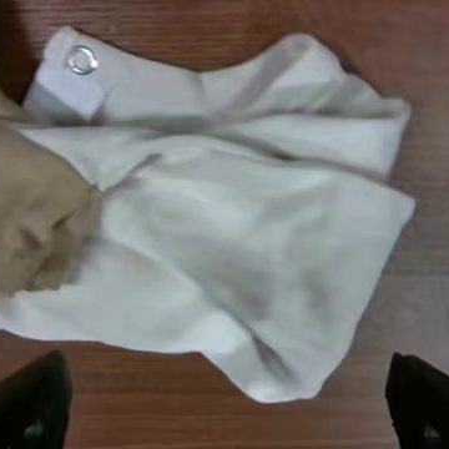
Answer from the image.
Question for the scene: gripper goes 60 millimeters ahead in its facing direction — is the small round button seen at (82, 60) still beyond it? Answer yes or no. yes
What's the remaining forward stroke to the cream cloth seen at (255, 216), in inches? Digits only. 3.0
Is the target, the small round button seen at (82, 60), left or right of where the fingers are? left
